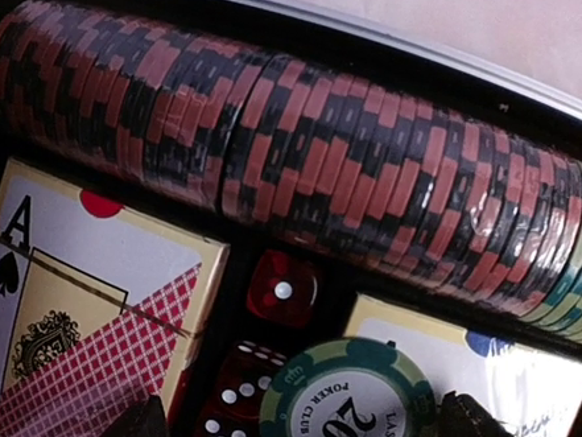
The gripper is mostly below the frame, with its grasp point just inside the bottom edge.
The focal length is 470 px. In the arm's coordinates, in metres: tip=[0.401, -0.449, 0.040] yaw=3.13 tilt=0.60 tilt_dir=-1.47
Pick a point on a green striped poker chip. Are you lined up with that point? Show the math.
Green striped poker chip: at (349, 408)
Going straight down, the gripper lands at: (302, 422)
Offset right in the picture ≈ 0.010 m
Offset up in the picture ≈ 0.003 m
Picture right, in the arm's axes = (cos(yaw), sin(yaw)) = (cos(3.13), sin(3.13)) = (-1.000, 0.012)
Picture up, in the arm's axes = (-sin(yaw), cos(yaw)) = (-0.012, -1.000)
Move = offset right × picture right + offset up × picture up = 0.010 × (-1.000, 0.012) + 0.003 × (-0.012, -1.000) = (-0.010, -0.003) m
Goal = tip + move = (0.401, -0.449) + (-0.010, -0.003) = (0.391, -0.452) m
Distance to move = √((-0.010)² + (-0.003)²) = 0.010 m
Lined up (within 0.02 m)? 0.010 < 0.02, so yes
